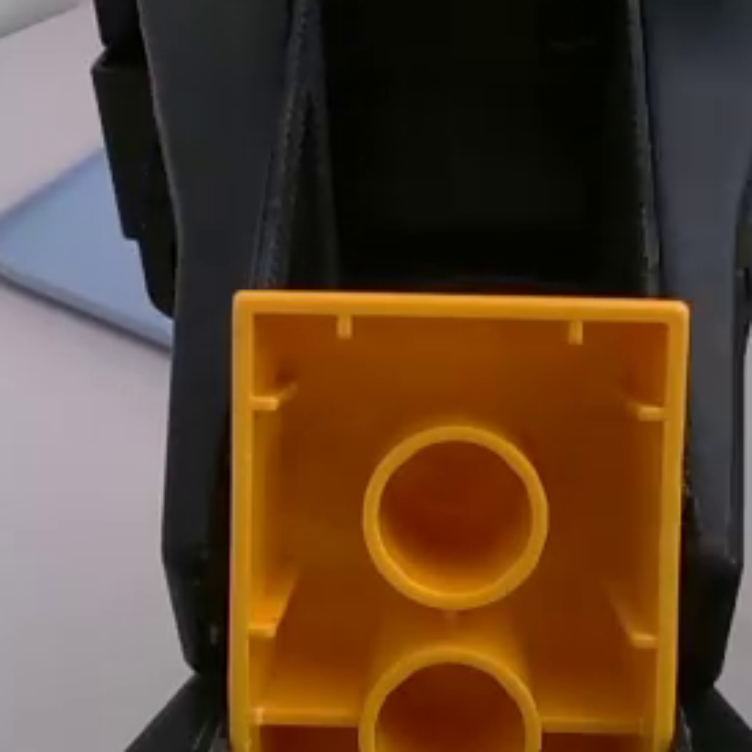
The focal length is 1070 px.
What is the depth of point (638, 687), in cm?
8.1
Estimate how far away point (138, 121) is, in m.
0.150
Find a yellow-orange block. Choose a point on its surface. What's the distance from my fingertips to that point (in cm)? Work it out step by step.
Where the fingertips would meet: at (436, 709), depth ≈ 9.5 cm
Yellow-orange block: at (458, 463), depth ≈ 8.5 cm
Ahead = object depth - fingertip depth = 8.5 - 9.5 = -1.0 cm
Right of the fingertips ≈ 0.2 cm
Down from the fingertips ≈ -2.3 cm
Straight-line distance = √(ahead² + right² + down²) = √((-1.0)² + 0.2² + (-2.3)²) = 2.5 cm
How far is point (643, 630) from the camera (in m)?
0.080
